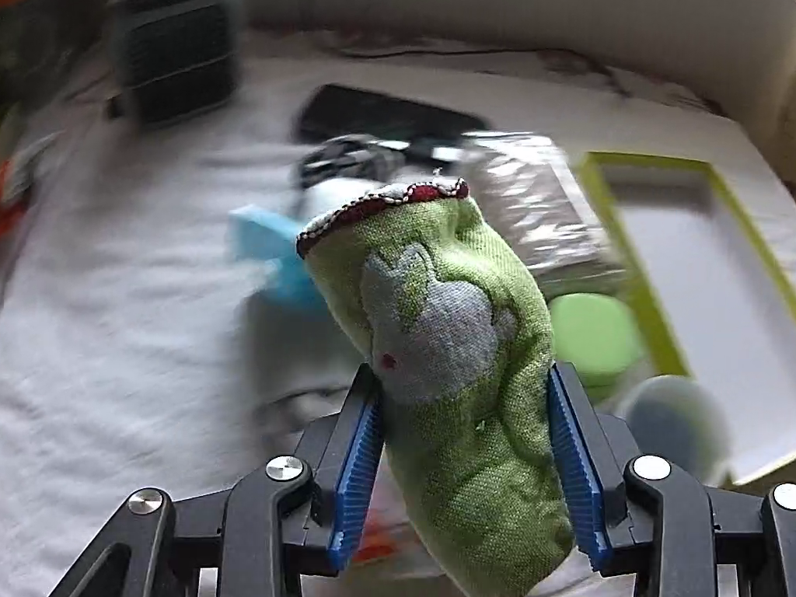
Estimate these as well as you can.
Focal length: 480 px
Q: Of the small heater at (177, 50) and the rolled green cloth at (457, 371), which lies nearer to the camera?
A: rolled green cloth
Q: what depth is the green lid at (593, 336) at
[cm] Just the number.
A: 23.6
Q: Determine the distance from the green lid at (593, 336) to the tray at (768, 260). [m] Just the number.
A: 0.230
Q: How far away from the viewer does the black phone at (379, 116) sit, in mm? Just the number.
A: 396
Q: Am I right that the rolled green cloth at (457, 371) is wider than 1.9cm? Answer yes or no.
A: Yes.
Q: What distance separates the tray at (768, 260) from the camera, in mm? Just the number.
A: 352
